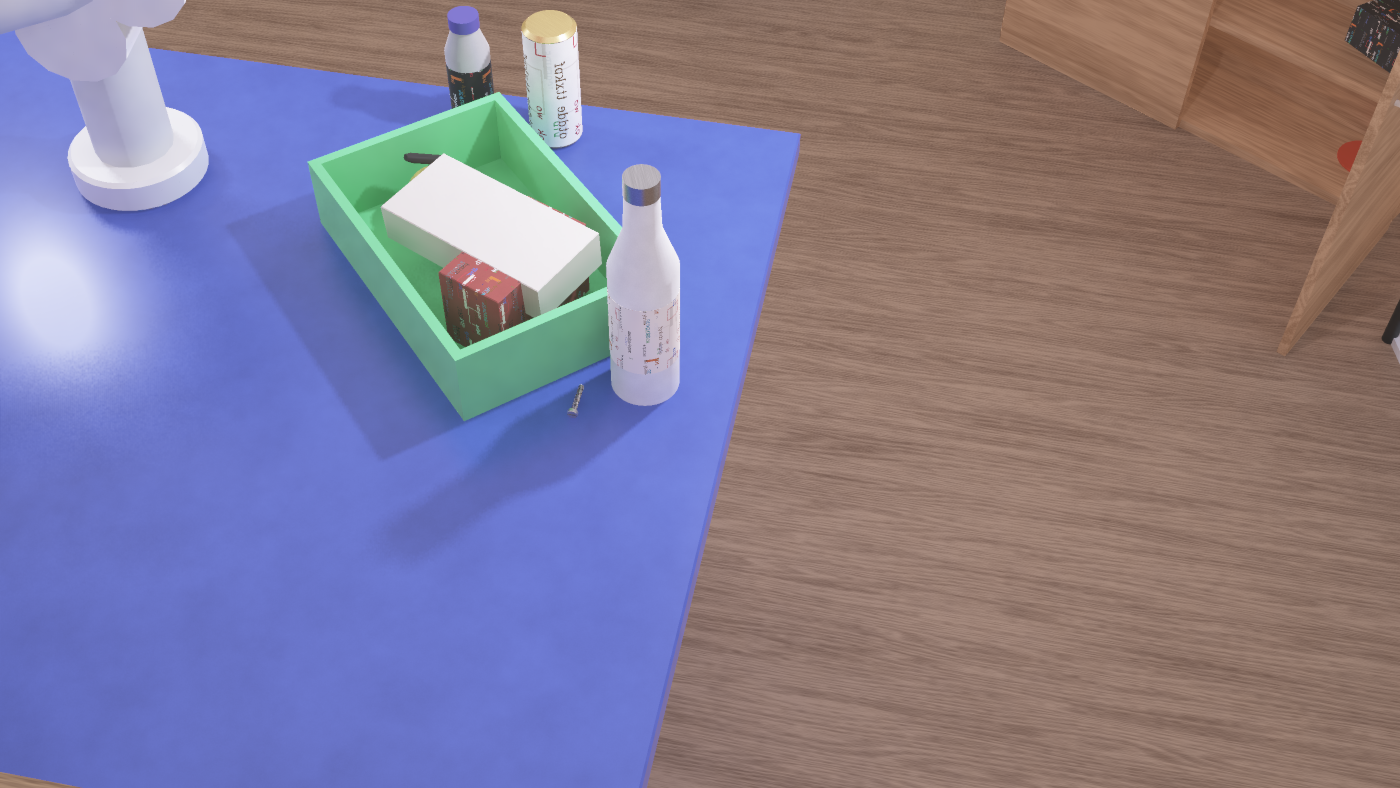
- Need depth of point (32, 9) from the camera.
- About 1.34 m.
- Need depth of the bottle near (643, 296) from the camera.
- About 1.27 m.
- Need depth of the can near (552, 77) from the camera.
- About 1.53 m.
- Need depth of the box near (493, 231) from the camera.
- About 1.38 m.
- Need depth of point (495, 199) from the camera.
- About 1.41 m.
- Need depth of point (1162, 183) from the camera.
- About 2.59 m.
- For the log: distance between the box near (493, 231) and the bottle near (643, 296)?
- About 0.19 m.
- What depth does the camera see point (286, 210) at?
- About 1.53 m.
